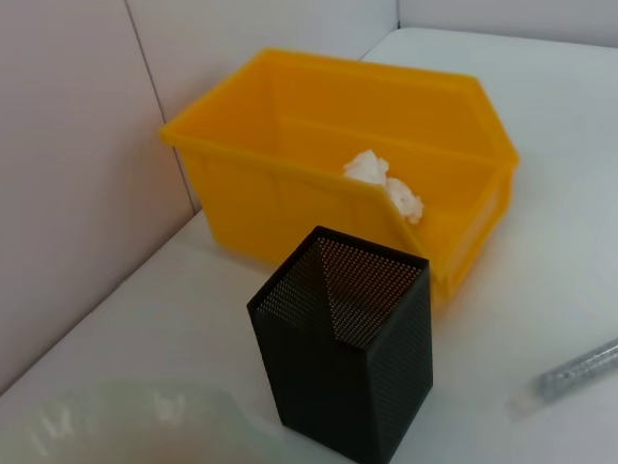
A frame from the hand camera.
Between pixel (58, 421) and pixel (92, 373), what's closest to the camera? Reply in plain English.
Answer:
In the comparison between pixel (58, 421) and pixel (92, 373), the closer to the camera is pixel (58, 421).
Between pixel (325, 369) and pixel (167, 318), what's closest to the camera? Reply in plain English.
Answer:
In the comparison between pixel (325, 369) and pixel (167, 318), the closer to the camera is pixel (325, 369).
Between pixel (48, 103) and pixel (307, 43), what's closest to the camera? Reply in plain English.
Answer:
In the comparison between pixel (48, 103) and pixel (307, 43), the closer to the camera is pixel (48, 103).
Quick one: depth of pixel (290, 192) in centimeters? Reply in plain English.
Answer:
Pixel (290, 192) appears at a camera distance of 43.6 cm.
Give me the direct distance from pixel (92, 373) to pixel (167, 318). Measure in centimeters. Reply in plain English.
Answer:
The vector from pixel (92, 373) to pixel (167, 318) has a length of 6.6 cm.
